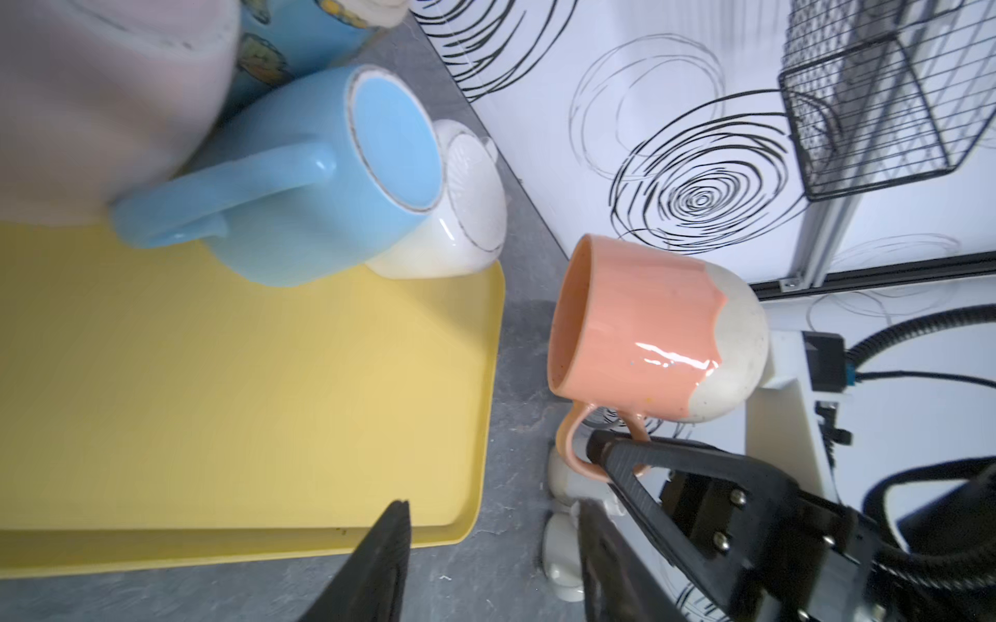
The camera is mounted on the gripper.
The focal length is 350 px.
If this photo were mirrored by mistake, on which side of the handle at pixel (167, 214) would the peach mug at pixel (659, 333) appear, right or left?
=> left
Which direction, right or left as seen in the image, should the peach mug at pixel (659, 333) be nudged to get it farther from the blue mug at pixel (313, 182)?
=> right
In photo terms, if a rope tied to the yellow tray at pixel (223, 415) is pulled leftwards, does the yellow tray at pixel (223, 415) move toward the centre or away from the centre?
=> away from the centre
